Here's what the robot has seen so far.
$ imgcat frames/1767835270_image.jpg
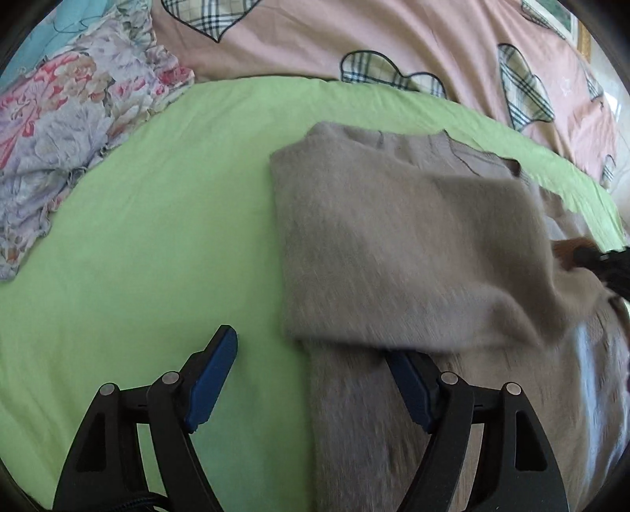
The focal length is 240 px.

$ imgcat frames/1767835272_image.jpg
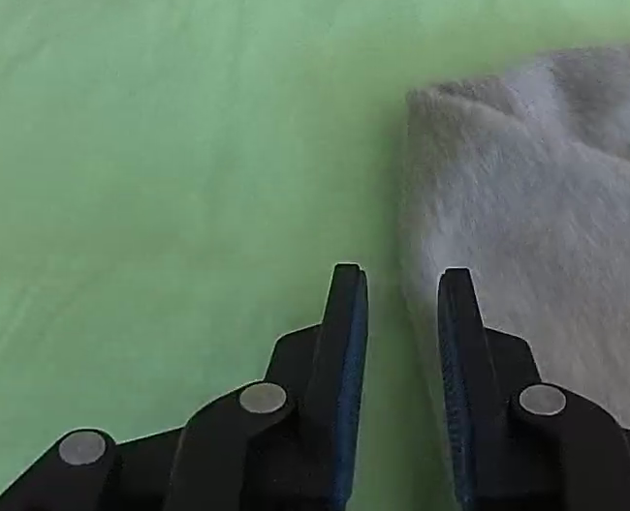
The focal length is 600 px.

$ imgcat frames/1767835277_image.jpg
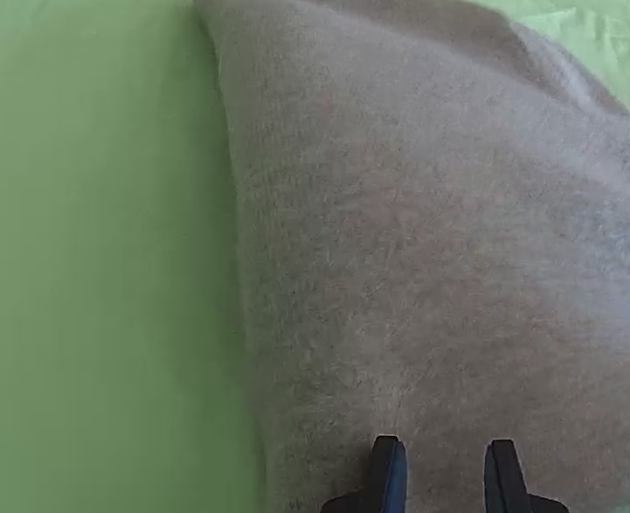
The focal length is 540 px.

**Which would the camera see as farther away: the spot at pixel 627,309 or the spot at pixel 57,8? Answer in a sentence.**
The spot at pixel 57,8 is the farther one.

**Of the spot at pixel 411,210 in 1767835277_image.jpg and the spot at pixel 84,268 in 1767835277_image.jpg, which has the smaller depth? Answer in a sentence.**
The spot at pixel 411,210 in 1767835277_image.jpg is in front.

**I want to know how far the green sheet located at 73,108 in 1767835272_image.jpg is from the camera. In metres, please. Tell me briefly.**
Close to 0.173 m.

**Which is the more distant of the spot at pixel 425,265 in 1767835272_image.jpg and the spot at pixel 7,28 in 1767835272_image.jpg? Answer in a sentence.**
That would be the spot at pixel 7,28 in 1767835272_image.jpg.

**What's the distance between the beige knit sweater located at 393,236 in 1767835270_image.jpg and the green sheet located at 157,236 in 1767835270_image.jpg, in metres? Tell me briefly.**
About 0.162 m, straight-line.

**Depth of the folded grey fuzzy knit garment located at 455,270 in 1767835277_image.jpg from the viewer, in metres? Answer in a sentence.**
It's roughly 0.148 m from the lens.

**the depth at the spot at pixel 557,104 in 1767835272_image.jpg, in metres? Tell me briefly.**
Roughly 0.156 m from the viewpoint.

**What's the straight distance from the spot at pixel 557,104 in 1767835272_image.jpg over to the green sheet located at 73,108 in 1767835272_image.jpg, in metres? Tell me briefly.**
~0.146 m

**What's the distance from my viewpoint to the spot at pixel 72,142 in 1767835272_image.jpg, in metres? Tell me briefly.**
0.168 m, roughly.

